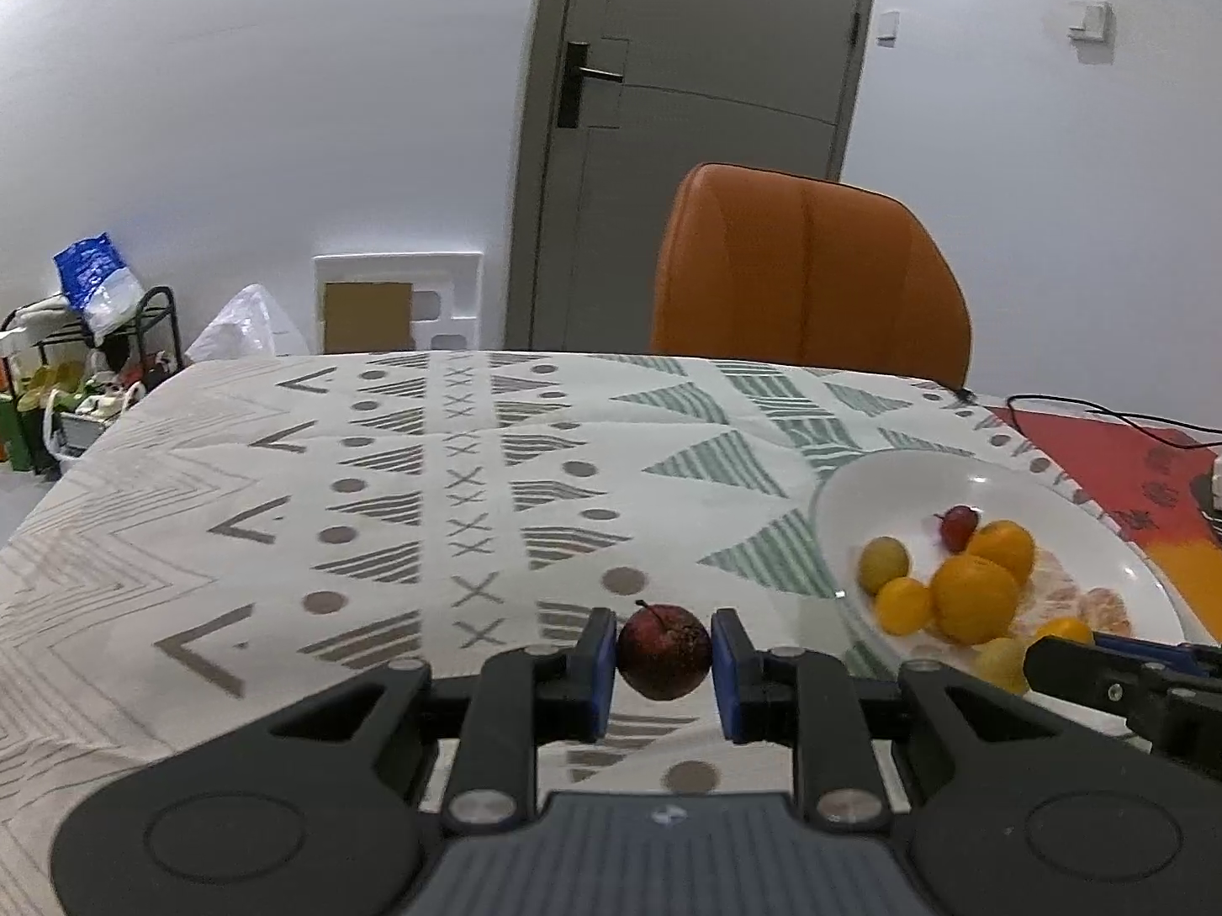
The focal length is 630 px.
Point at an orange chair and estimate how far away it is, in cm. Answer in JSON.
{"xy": [808, 276], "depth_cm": 77.9}
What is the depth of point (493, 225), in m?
1.477
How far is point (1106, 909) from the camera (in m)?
0.036
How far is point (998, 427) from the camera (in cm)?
45.9
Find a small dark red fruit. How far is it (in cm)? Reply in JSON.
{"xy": [663, 652], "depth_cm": 12.9}
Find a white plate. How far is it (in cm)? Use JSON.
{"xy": [875, 486], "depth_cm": 31.2}
